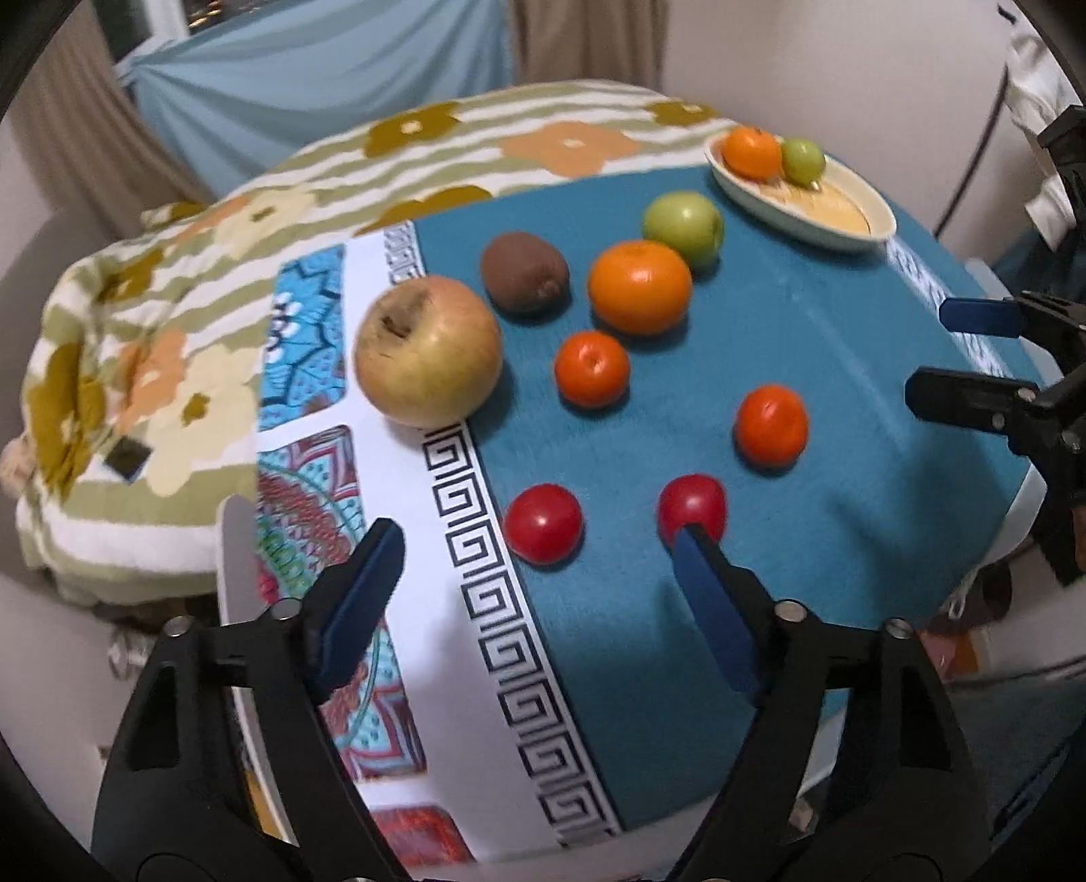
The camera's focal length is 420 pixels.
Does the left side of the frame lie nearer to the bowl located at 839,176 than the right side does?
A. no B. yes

A.

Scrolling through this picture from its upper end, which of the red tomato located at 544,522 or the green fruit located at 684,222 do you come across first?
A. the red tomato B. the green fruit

B.

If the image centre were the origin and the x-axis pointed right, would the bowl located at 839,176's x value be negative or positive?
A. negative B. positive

B.

